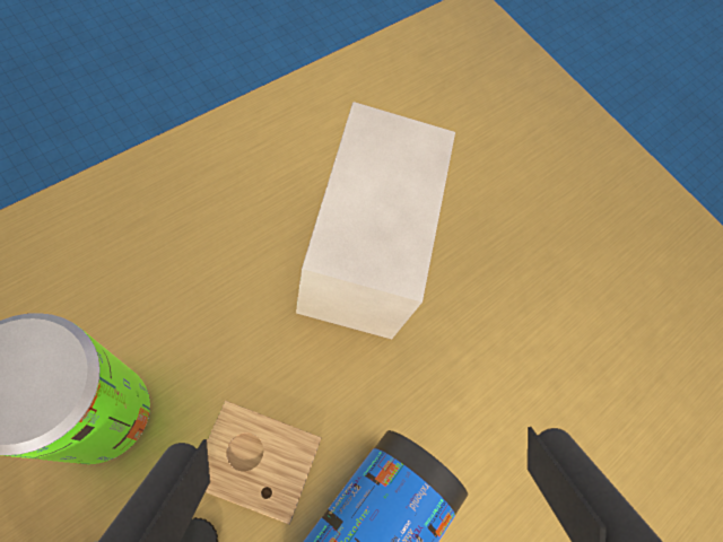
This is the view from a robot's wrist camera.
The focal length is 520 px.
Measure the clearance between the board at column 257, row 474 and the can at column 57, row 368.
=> approximately 4.3 centimeters
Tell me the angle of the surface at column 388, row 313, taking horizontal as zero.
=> approximately 90°
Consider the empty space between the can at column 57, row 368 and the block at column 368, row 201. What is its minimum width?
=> approximately 11.6 centimeters
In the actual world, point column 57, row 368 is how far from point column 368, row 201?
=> approximately 20.0 centimeters
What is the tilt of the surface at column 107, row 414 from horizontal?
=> approximately 90°
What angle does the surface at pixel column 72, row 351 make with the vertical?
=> approximately 90°
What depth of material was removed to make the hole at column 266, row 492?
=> approximately 1.3 centimeters
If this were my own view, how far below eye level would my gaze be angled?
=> approximately 66°
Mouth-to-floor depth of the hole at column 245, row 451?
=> approximately 0.6 centimeters
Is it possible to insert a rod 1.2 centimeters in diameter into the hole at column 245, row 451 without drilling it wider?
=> yes
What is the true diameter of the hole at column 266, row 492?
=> approximately 0.7 centimeters
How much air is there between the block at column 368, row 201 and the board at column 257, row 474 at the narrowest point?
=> approximately 8.0 centimeters
